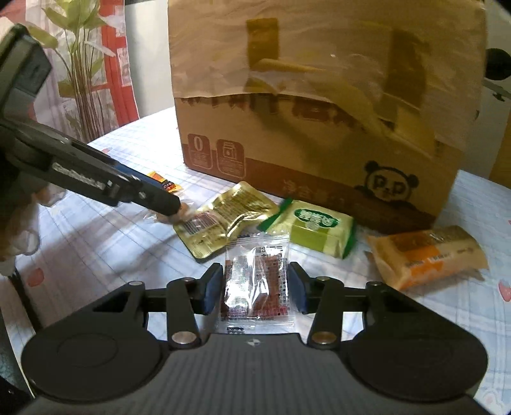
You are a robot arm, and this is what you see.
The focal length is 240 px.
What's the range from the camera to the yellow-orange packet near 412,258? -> 13.5 cm
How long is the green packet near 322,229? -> 6.8 cm
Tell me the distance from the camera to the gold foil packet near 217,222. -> 20.8 cm
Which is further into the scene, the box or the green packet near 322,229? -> the green packet
